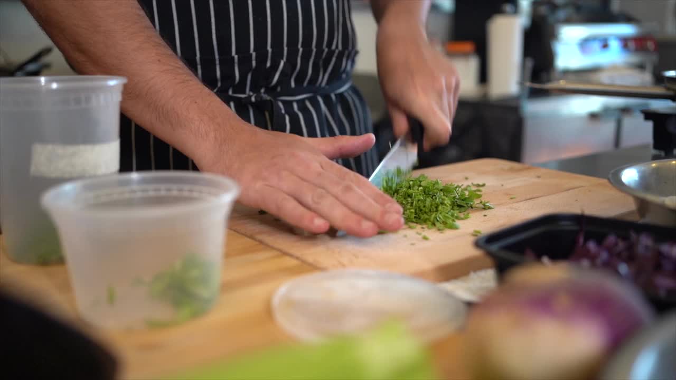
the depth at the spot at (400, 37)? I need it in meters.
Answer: Looks like 1.117 meters.
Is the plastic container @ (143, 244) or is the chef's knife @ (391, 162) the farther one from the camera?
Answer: The chef's knife is farther.
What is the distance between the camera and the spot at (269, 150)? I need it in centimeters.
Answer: Approximately 85.6 centimeters.
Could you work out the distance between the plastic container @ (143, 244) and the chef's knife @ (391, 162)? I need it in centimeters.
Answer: About 38.5 centimeters, straight-line.
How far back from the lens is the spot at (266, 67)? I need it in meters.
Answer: Roughly 1.066 meters.
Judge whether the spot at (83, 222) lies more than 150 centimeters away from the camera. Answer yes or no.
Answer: no
